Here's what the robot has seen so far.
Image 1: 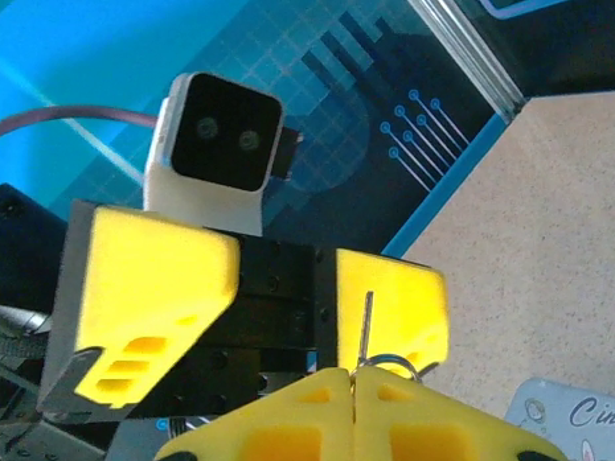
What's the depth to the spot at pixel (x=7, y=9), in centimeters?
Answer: 64.0
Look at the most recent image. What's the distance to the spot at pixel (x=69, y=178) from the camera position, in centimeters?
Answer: 68.9
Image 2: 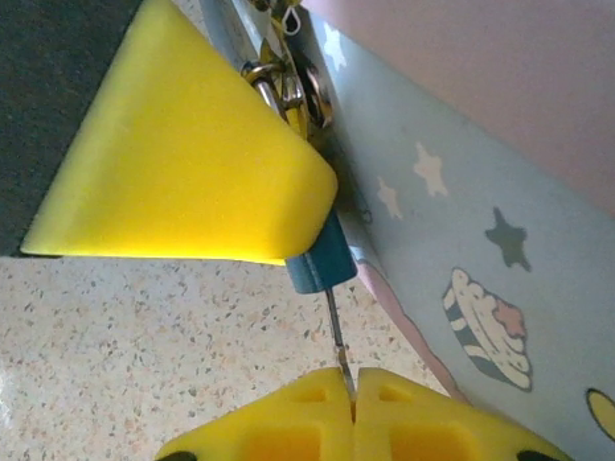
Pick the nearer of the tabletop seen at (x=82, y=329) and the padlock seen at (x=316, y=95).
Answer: padlock
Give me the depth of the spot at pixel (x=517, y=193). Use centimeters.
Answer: 5.0
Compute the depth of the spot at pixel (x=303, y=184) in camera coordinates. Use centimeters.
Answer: 7.8
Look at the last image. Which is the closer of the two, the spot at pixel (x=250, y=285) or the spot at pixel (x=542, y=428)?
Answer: spot at pixel (x=542, y=428)
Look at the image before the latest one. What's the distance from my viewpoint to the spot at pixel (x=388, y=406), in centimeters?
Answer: 7.6
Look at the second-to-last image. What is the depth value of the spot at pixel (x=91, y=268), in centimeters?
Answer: 12.2
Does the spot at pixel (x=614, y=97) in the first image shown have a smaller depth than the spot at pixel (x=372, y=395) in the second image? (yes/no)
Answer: no
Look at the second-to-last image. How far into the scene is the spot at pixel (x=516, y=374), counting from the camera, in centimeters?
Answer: 48.6
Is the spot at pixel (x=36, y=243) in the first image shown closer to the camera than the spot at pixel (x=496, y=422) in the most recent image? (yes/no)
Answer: no
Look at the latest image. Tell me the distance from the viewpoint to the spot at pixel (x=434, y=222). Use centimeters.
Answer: 6.7
